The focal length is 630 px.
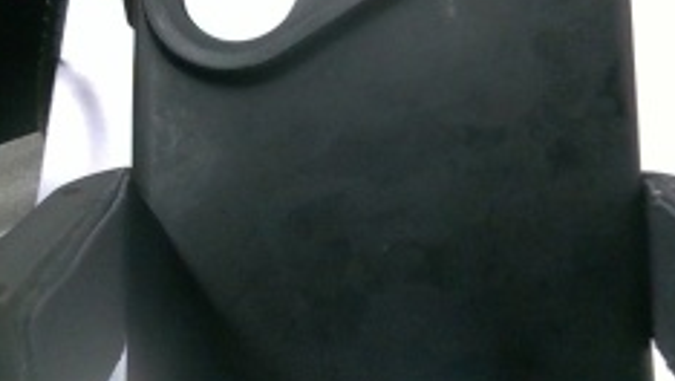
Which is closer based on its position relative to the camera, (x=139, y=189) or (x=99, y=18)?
(x=139, y=189)

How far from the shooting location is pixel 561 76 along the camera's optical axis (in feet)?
0.27

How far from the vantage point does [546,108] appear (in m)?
0.08

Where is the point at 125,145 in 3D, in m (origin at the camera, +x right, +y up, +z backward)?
(-0.097, 0.021, -0.285)

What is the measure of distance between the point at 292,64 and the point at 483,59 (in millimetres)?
25

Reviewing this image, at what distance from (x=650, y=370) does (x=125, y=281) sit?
0.228 ft

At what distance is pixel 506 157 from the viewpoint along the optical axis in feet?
0.27

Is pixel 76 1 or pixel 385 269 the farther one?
pixel 76 1

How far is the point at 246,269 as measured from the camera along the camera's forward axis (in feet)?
0.27

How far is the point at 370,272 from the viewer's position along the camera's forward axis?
0.267ft

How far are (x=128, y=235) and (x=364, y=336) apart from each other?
3.4cm

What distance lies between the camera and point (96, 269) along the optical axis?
0.07m

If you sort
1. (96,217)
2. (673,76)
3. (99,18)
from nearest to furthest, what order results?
1. (96,217)
2. (673,76)
3. (99,18)

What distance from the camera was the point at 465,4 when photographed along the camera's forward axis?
82 millimetres

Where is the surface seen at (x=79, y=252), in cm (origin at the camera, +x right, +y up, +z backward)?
(-2.8, -0.7, -6.9)

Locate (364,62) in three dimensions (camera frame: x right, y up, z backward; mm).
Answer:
(4, 17, -82)

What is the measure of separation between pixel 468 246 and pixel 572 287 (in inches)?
0.56

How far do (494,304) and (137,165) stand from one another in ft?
0.17

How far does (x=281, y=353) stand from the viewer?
8.2 cm

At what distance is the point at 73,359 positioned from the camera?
0.224 ft

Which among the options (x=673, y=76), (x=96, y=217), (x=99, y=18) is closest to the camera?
(x=96, y=217)

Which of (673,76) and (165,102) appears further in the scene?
(673,76)

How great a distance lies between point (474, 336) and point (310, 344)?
2.1cm
